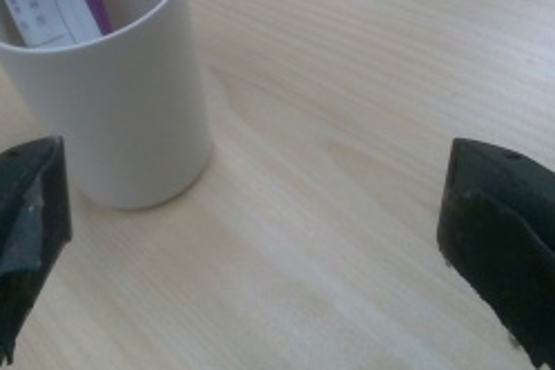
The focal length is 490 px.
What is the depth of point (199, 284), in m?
0.195
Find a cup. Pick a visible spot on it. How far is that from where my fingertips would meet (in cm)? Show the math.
Where the fingertips would meet: at (246, 157), depth ≈ 11.2 cm
Cup: at (110, 90), depth ≈ 16.8 cm
Forward = object depth − fingertip depth = 16.8 − 11.2 = 5.6 cm
Right of the fingertips ≈ -4.3 cm
Down from the fingertips ≈ -2.0 cm
Distance = √(forward² + right² + down²) = √(5.6² + (-4.3)² + (-2.0)²) = 7.3 cm
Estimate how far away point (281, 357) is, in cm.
17.1
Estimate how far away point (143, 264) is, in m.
0.204
